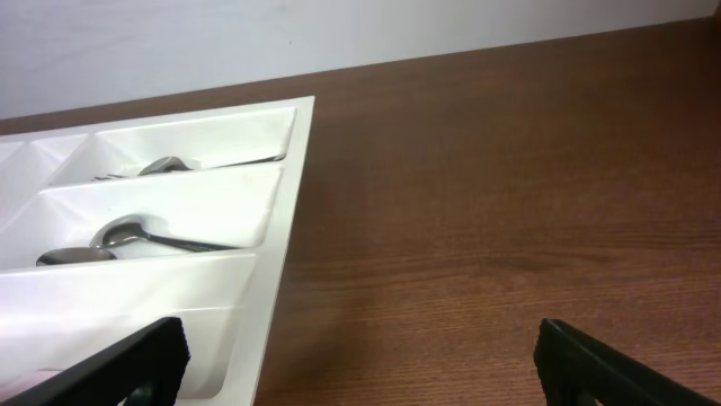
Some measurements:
how far is the steel spoon at <79, 254> off the gripper centerline, left or right?
Answer:
left: 0.250 metres
If we only count the gripper's forward direction, how far is the steel spoon at <79, 254> from the fingertips?
Answer:
0.201 metres
